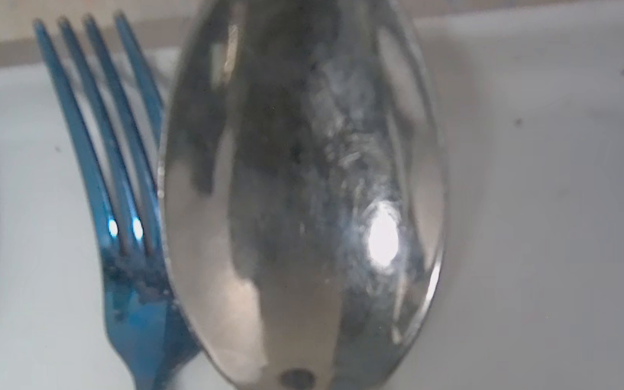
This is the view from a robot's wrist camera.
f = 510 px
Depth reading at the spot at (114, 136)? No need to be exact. around 9cm
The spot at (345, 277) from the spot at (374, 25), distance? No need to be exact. around 3cm
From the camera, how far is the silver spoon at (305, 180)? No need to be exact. around 7cm
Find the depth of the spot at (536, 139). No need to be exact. around 8cm
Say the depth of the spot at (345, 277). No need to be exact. around 7cm
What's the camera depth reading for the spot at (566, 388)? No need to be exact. around 8cm
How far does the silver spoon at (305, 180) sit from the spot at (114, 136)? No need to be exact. around 4cm
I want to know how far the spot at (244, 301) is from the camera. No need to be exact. around 8cm
